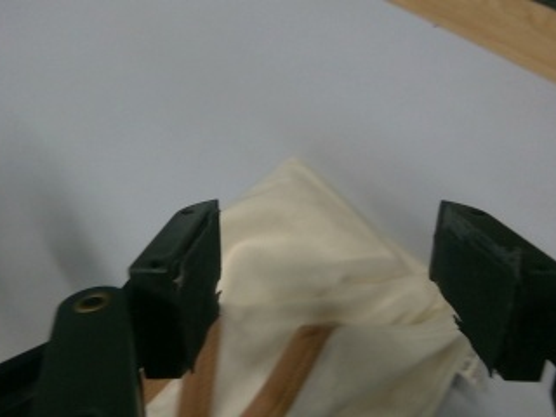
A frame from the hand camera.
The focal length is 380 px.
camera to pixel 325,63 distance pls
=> 25.0 centimeters
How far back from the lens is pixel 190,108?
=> 24.3 centimeters
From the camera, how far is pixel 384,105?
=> 22.5 centimeters
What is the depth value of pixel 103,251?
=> 19.8 centimeters
